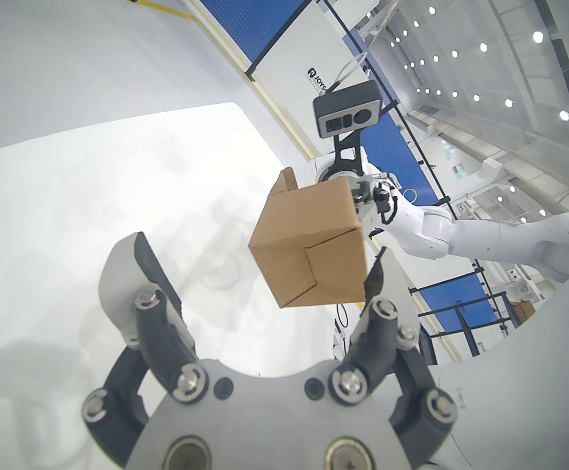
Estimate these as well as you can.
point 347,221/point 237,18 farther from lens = point 237,18
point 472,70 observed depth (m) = 3.797
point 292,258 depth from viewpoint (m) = 0.160
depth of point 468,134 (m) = 4.499
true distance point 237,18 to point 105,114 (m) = 2.503
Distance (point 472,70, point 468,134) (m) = 1.302
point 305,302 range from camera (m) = 0.189
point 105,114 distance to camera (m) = 0.984
